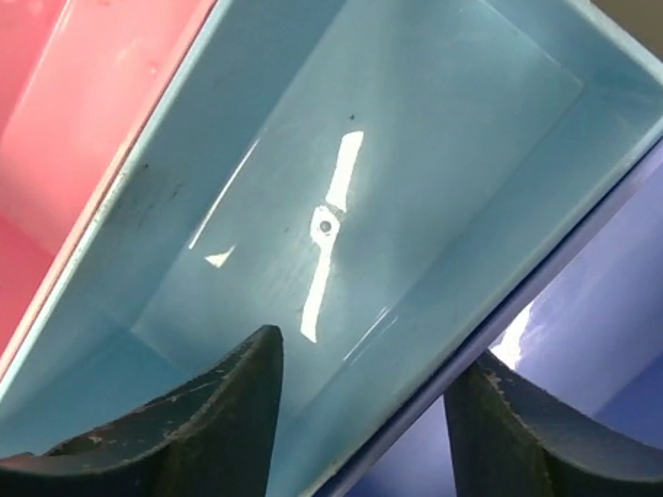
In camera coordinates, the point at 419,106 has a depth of 16 cm.
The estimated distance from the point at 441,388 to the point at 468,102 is 9 cm.
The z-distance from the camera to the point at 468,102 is 16 cm.
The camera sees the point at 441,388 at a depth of 11 cm.
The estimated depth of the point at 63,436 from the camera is 16 cm.
